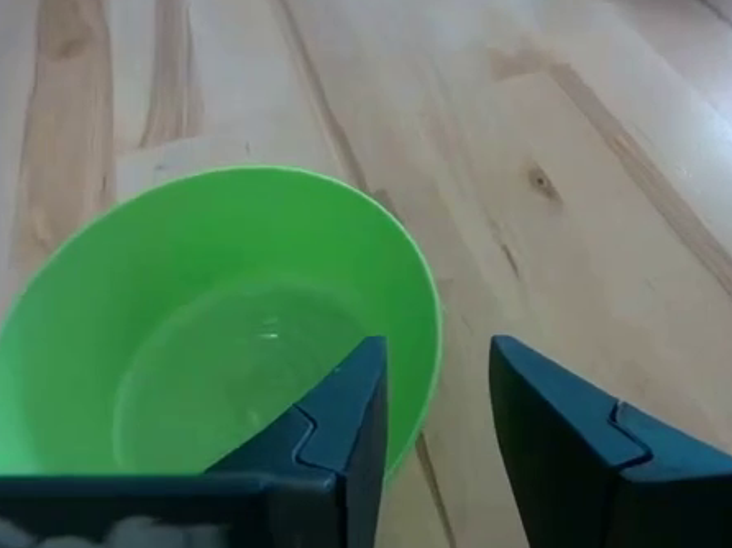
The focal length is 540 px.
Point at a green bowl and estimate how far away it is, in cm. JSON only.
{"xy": [189, 315], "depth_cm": 18.7}
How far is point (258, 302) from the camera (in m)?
0.190
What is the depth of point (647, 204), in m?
0.211
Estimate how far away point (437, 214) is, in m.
0.214
